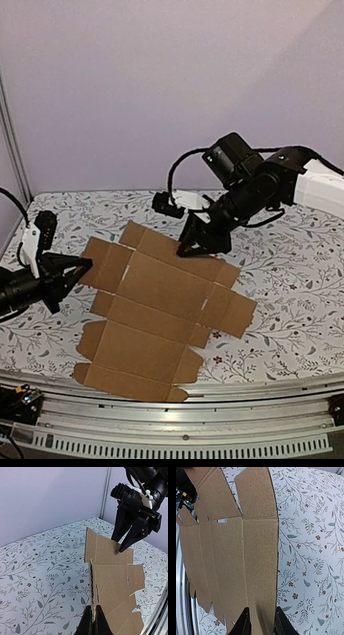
Give an estimate of the distance between the paper box located at (117, 582) and pixel (152, 474).
Options: 0.244 m | 0.168 m

0.244 m

How far is the paper box located at (117, 582) from me, looking through this camera?
Options: 0.129 m | 0.240 m

0.240 m

From this vantage point, how far off is pixel (62, 590)?
Options: 0.101 m | 0.200 m | 0.396 m

0.396 m

Guess how far pixel (135, 515) is from the lens.
Options: 0.207 m | 0.430 m | 0.099 m

0.207 m

Tell me the distance from the viewpoint to pixel (81, 530).
Options: 0.403 m | 0.759 m

0.759 m

Which has the larger depth value, pixel (152, 474) or pixel (135, 572)?
Options: pixel (135, 572) | pixel (152, 474)

pixel (135, 572)

What depth would a depth sensor at the camera report for pixel (148, 615)?
Options: 0.324 m | 0.150 m | 0.703 m | 1.522 m

0.324 m

